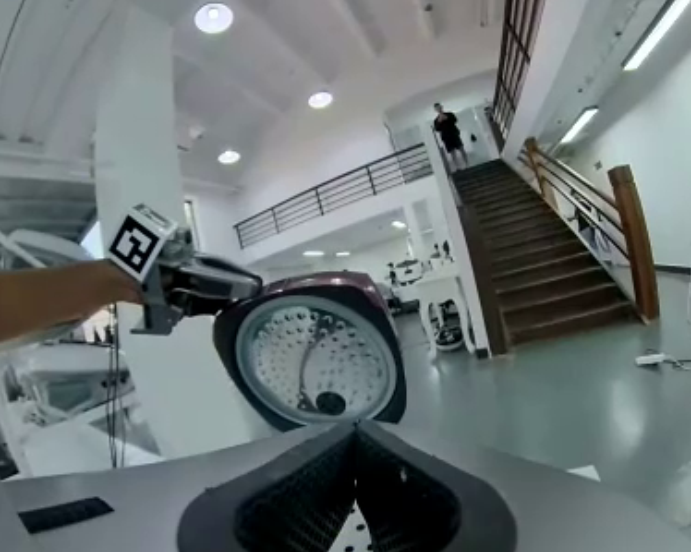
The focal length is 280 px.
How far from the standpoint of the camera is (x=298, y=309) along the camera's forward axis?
39.4 centimetres

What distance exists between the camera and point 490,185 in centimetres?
465.2

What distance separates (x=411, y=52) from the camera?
5.76m

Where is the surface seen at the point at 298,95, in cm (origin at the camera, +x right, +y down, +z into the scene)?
(-124.4, -468.6, 651.4)

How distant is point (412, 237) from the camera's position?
20.194ft

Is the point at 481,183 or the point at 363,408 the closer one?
the point at 363,408

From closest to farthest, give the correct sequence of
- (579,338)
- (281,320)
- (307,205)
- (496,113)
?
(281,320), (579,338), (496,113), (307,205)

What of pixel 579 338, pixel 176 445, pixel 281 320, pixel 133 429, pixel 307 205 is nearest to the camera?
pixel 281 320

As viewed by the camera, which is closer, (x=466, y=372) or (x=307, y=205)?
(x=466, y=372)

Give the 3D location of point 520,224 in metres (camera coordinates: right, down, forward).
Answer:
(2.397, -0.732, 3.433)

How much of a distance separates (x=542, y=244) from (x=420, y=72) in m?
5.41

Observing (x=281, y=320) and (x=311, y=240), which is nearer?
(x=281, y=320)

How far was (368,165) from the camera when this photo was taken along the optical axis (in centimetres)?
652.0

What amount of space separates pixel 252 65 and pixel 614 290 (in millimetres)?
7151

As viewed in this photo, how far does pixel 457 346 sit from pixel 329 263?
5652 mm

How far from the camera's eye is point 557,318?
2170mm

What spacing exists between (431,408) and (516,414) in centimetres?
54.6

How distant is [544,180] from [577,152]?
1802 mm

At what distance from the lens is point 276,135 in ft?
24.21

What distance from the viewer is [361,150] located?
6.72 metres

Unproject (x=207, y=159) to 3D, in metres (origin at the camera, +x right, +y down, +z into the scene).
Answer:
(-3.823, -3.240, 7.068)

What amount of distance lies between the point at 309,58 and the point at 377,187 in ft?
11.31

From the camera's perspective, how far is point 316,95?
17.981 ft
